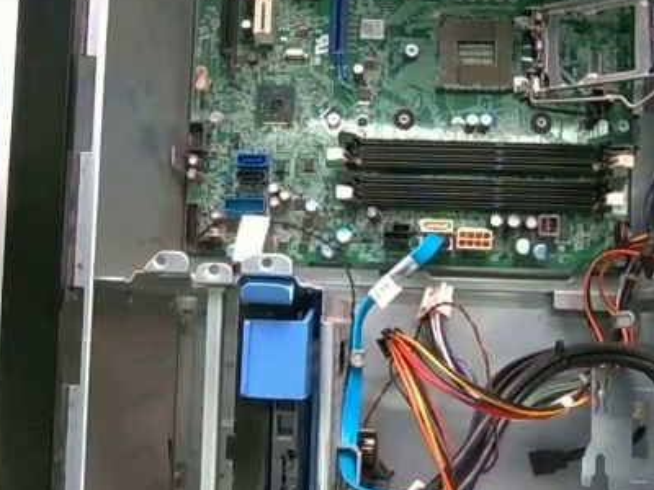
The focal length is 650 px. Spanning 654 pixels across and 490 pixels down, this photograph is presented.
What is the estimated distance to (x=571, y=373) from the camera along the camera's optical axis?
0.32m

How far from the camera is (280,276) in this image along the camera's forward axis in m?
0.21

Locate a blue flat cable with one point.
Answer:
(353, 391)

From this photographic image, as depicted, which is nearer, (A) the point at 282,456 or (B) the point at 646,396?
(A) the point at 282,456

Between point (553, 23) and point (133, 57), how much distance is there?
217 mm

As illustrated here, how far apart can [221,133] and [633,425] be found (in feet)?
0.86

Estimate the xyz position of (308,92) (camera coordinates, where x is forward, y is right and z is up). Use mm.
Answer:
(368, -10, 84)

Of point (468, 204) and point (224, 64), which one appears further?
point (224, 64)

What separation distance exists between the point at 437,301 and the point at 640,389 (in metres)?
0.11

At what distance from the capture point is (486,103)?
1.168ft

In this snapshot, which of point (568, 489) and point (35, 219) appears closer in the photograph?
point (35, 219)

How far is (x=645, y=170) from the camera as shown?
0.35 metres

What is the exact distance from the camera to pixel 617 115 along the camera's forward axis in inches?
13.60

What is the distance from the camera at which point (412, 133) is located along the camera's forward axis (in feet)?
1.18

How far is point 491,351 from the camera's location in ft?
1.15

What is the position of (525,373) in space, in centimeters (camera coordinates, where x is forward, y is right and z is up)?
(30.3, 9.6, -6.2)

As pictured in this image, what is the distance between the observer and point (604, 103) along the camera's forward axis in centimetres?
34.3

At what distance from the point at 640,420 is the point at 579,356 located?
4.1 centimetres
